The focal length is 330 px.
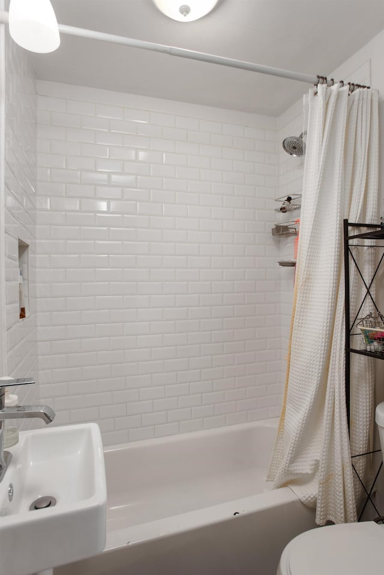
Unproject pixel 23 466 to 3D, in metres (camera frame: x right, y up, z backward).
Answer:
(-0.53, -0.56, -1.05)

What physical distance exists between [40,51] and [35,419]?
1.66 meters

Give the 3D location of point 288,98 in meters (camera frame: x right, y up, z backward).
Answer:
(0.68, 1.33, -2.35)

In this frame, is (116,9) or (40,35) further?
(116,9)

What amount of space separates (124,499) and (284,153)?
8.80ft

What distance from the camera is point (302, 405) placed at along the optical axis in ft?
5.60

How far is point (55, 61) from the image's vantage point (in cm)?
193

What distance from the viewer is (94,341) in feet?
7.22

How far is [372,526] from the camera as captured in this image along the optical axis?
131 cm

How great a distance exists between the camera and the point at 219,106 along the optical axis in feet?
8.00

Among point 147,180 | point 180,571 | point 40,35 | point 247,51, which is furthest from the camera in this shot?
point 147,180

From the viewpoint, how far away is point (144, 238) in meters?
2.29

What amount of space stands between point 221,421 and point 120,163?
1951mm

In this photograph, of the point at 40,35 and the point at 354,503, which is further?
the point at 354,503

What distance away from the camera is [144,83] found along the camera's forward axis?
2150mm

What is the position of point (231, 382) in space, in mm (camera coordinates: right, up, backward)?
(294, -713, -2496)

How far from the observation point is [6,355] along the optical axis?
48.2 inches

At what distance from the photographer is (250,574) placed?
155cm

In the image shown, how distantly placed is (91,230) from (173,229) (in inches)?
21.8

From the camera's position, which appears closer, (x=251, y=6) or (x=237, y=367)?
(x=251, y=6)

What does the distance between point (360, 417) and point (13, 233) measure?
5.99 ft

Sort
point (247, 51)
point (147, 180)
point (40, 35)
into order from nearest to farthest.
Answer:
point (40, 35), point (247, 51), point (147, 180)

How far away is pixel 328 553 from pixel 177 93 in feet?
8.49
